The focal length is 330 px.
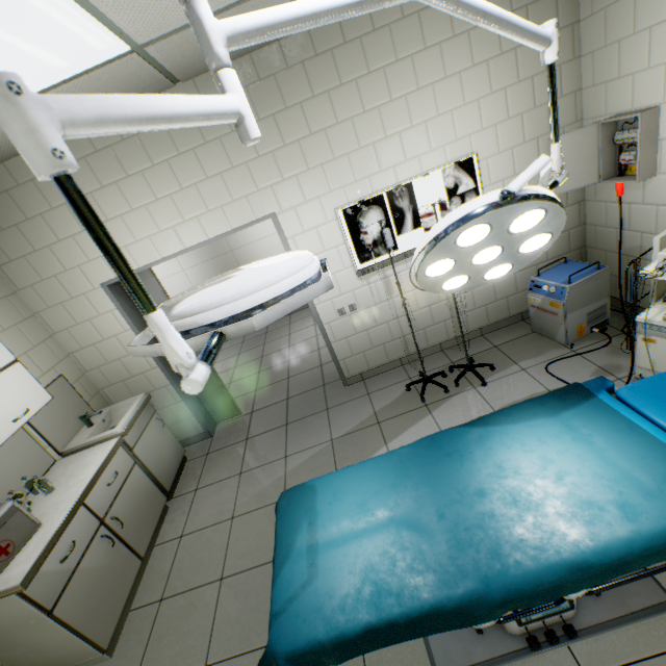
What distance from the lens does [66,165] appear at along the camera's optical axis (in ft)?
1.70

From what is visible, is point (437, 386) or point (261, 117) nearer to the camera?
point (261, 117)

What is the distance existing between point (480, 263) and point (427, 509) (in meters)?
1.11

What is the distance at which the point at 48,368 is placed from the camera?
3.24 m

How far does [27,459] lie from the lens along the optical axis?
2.76 m

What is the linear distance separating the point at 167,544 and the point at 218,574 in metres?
0.73

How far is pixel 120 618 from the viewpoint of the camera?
245 cm

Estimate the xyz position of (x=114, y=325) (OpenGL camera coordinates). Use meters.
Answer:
(-2.26, 0.08, -3.46)

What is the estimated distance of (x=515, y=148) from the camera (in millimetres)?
3162

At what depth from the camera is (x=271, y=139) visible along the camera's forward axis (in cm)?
292

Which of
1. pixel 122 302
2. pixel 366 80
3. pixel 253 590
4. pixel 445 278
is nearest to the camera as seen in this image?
pixel 445 278

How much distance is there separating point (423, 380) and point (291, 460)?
61.3 inches

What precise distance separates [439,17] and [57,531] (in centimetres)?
470

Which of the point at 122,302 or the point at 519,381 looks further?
the point at 122,302

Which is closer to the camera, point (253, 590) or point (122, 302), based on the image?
point (253, 590)

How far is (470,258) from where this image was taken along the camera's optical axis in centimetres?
142

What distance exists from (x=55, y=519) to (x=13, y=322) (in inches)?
75.5

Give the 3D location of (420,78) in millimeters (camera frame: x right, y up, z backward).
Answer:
(754, 2180, -2854)

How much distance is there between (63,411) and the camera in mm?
3219

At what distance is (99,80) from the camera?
2139 mm

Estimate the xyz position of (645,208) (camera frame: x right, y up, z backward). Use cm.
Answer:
(268, 107, -285)

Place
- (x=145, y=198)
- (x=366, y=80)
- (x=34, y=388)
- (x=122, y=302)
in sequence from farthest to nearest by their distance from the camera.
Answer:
(x=122, y=302), (x=145, y=198), (x=366, y=80), (x=34, y=388)

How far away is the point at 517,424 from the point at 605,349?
215 centimetres
